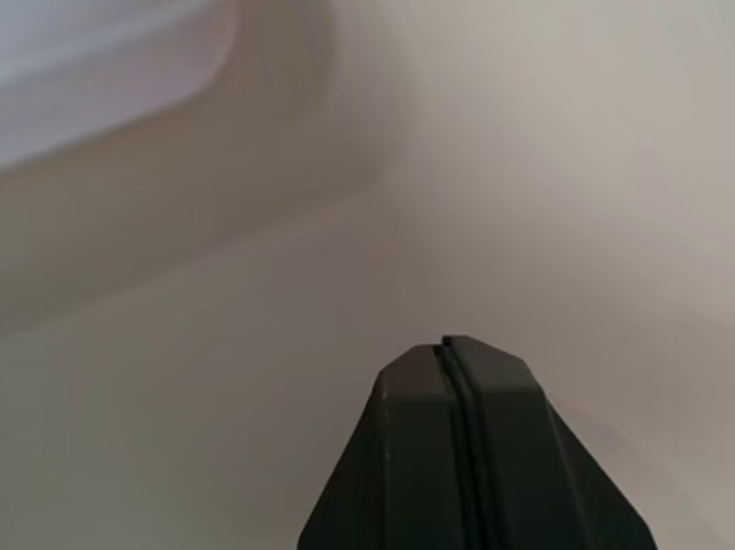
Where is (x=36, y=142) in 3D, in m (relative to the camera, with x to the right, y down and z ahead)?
(-0.042, -0.017, 0.097)

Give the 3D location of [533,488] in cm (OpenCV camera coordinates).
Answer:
(1.4, 1.9, 6.4)

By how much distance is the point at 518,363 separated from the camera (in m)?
0.084

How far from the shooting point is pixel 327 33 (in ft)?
0.358

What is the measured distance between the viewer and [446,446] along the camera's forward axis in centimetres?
6.9

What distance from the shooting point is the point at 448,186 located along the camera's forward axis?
0.360 ft

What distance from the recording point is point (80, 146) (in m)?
0.098

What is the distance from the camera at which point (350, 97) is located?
10.9cm

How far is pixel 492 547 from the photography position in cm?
6.0

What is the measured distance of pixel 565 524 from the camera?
0.061 m

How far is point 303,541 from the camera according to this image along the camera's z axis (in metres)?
0.065

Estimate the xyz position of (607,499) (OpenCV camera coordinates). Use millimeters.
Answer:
(22, 21, 67)
